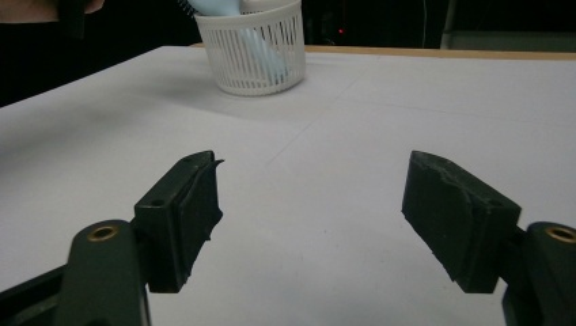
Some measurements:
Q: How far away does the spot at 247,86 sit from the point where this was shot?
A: Roughly 35.3 centimeters.
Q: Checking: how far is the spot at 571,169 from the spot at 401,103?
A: Roughly 14.2 centimeters.
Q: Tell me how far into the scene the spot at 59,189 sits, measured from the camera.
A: Roughly 25.9 centimeters.
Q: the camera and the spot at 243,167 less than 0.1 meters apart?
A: No.
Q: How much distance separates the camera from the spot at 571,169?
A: Roughly 19.4 centimeters.
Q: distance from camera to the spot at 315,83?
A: Roughly 37.2 centimeters.
